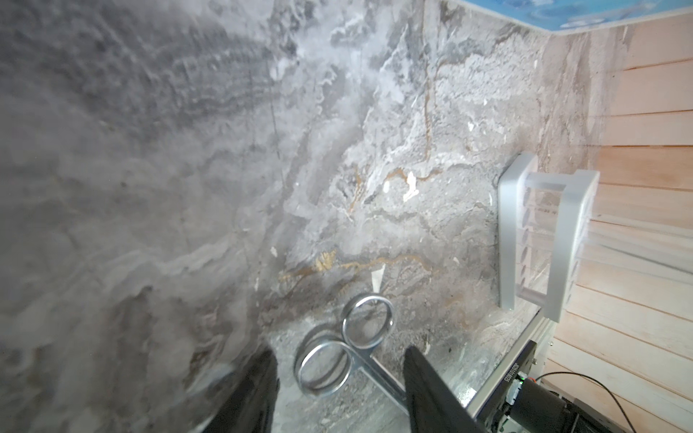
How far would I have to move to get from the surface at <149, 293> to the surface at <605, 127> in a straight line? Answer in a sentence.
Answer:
Measured point to point, the surface at <149, 293> and the surface at <605, 127> are 61.8 cm apart.
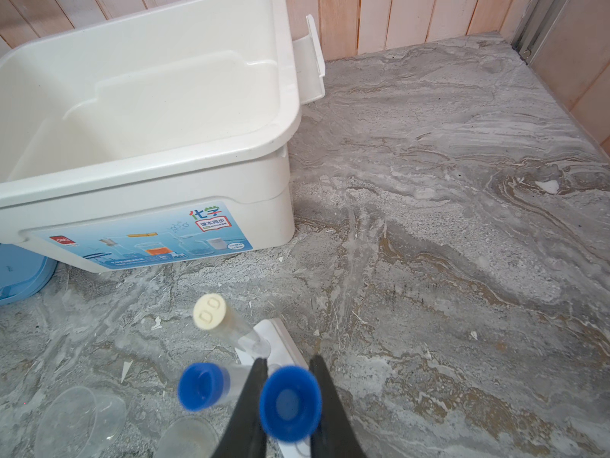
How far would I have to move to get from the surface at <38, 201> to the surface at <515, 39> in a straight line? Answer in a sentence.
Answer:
Measured point to point, the surface at <38, 201> and the surface at <515, 39> are 69.5 cm apart.
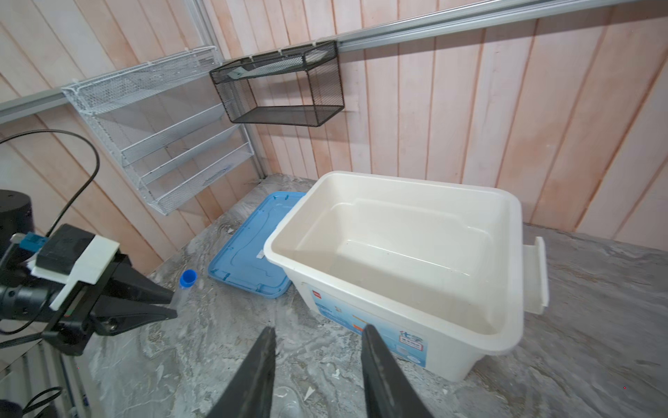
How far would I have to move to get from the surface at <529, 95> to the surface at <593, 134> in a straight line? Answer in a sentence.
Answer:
Measured point to point, the surface at <529, 95> and the surface at <593, 134> are 10.9 cm apart.
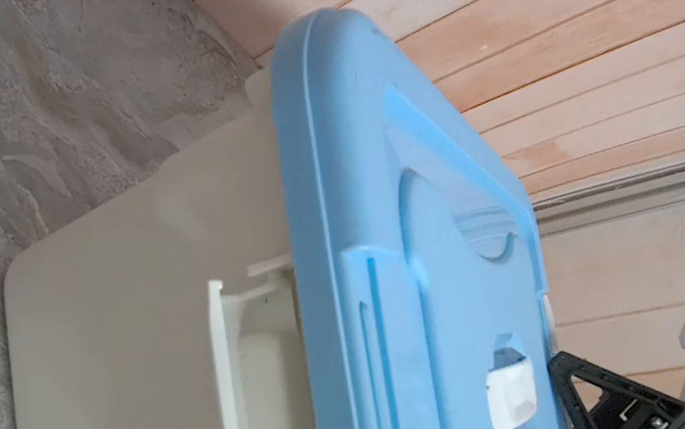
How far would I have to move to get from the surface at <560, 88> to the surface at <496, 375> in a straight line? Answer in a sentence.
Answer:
Measured point to point, the surface at <560, 88> and the surface at <496, 375> are 44.0 cm apart.
